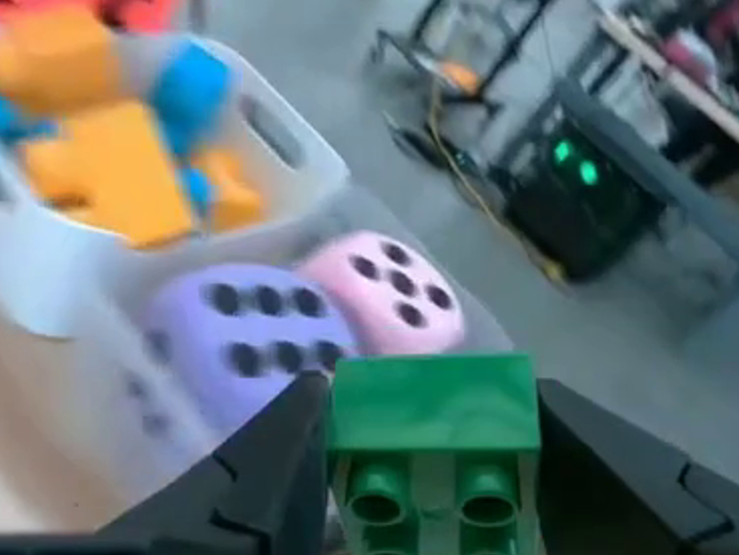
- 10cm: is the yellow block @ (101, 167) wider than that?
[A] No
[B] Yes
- [A]
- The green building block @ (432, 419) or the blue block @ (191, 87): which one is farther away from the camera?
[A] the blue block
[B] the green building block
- [A]
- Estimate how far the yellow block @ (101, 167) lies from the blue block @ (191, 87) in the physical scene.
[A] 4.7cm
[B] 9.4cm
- [B]
